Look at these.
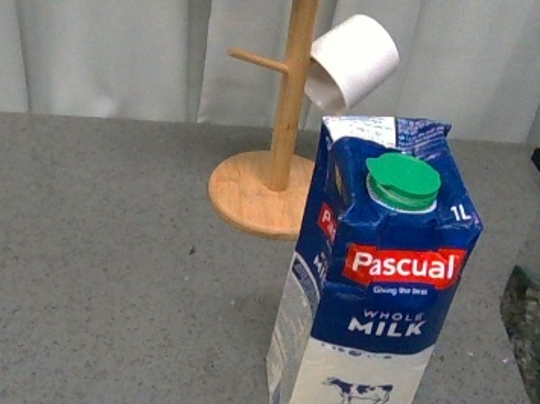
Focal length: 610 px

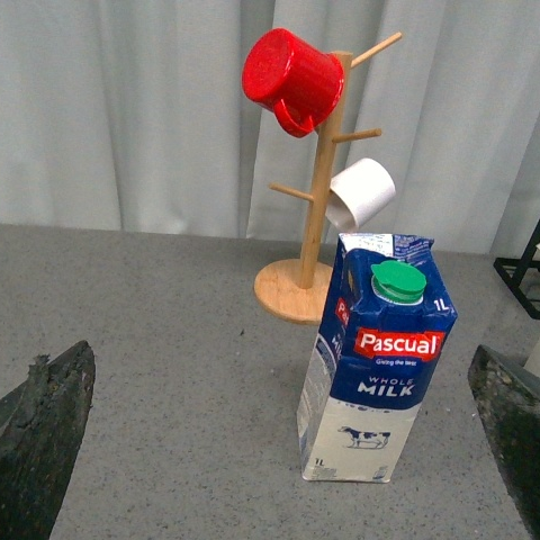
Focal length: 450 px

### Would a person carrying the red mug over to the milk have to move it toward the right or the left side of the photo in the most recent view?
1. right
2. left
1

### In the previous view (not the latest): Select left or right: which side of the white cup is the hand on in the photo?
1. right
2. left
2

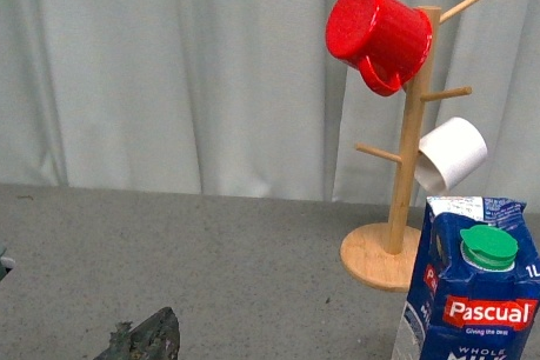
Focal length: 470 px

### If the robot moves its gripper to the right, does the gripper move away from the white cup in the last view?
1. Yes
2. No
2

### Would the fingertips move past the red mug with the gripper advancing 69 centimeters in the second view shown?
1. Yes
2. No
1

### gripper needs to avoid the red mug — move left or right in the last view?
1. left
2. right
1

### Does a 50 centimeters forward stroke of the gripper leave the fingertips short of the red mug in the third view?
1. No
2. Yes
1

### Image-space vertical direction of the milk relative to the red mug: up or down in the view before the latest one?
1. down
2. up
1

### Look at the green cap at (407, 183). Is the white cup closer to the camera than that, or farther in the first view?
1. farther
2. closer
1

